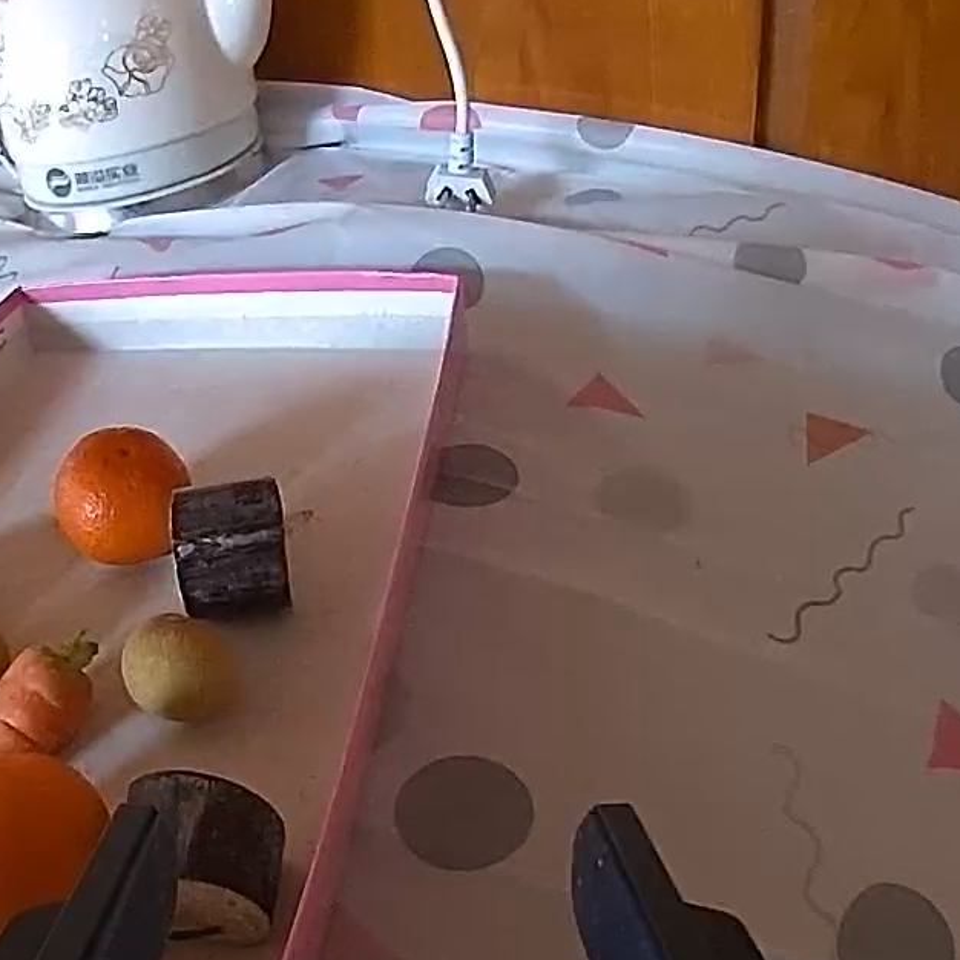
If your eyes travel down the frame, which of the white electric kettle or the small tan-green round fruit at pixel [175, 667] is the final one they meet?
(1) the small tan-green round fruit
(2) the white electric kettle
(1)

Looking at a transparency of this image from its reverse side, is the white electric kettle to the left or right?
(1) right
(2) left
(1)

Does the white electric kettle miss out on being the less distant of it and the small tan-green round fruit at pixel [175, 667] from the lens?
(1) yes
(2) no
(1)

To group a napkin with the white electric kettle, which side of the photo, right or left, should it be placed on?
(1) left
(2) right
(1)

